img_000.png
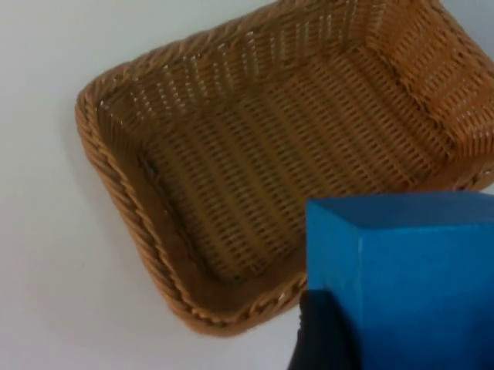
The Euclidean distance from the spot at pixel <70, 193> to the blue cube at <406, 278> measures 313 mm.
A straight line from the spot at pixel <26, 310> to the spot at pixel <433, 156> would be 327 mm long.
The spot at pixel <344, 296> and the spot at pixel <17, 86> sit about 370 mm from each other.
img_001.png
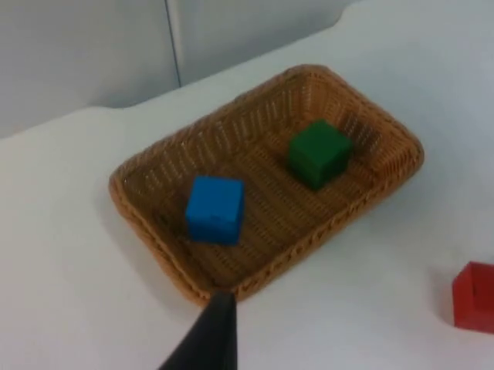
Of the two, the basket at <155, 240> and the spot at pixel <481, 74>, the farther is the spot at pixel <481, 74>.
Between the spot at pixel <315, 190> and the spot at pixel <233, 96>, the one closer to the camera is the spot at pixel <315, 190>.
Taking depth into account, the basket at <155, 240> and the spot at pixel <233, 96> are 271 mm apart.
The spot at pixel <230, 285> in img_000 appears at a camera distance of 329 mm.
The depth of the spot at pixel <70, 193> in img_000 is 358 mm.
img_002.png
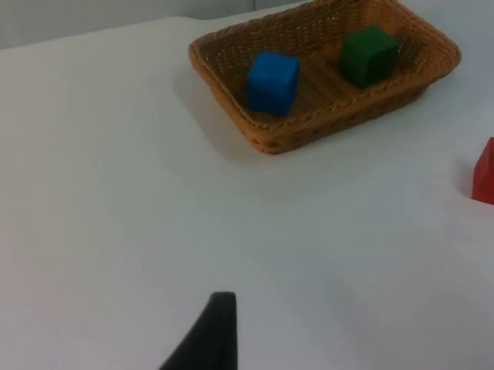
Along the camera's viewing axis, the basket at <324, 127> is 540 mm out.
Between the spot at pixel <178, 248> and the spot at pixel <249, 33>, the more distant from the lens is the spot at pixel <249, 33>.
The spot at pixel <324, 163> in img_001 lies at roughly 491 mm from the camera.
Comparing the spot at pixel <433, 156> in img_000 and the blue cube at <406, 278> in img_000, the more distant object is the spot at pixel <433, 156> in img_000.
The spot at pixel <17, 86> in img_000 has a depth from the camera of 388 mm.
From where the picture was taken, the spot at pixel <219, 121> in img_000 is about 383 mm away.
